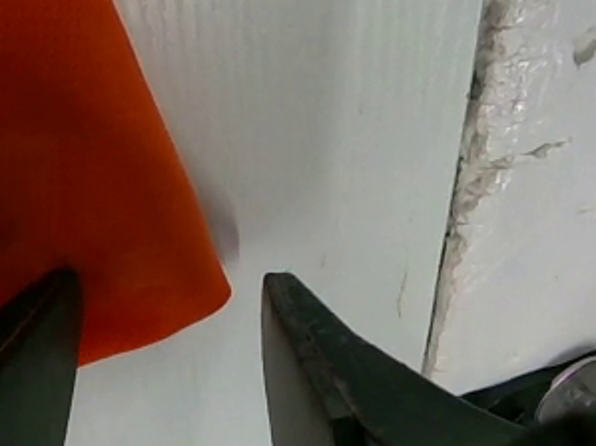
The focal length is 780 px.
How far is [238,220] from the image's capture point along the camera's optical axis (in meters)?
0.155

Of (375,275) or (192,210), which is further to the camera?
(375,275)

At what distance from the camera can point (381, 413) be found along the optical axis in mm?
82

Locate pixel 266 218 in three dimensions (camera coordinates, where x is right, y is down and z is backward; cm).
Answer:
(-0.7, -0.1, -15.8)

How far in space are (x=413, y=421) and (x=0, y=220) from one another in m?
0.080

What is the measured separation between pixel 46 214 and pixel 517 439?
0.338ft

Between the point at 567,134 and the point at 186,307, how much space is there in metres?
0.094

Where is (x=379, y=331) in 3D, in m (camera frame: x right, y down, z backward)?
(0.020, 0.027, -0.197)

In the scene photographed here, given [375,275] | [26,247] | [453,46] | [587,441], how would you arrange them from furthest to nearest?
[375,275]
[453,46]
[26,247]
[587,441]

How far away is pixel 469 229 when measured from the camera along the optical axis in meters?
0.188

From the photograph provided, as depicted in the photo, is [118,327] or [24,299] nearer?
[24,299]

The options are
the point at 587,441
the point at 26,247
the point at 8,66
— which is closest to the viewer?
the point at 587,441

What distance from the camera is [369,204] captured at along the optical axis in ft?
0.555

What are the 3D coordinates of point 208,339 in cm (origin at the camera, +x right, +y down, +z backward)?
(-2.0, 2.6, -17.2)

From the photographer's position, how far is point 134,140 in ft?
0.416

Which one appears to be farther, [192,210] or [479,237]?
[479,237]

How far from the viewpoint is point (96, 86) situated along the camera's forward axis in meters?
0.119

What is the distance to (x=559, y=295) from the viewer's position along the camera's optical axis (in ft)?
0.725

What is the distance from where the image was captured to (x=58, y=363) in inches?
5.20

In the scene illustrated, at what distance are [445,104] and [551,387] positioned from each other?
13.0 centimetres

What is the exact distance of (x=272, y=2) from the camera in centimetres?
13.1

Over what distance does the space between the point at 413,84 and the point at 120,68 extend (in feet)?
0.203
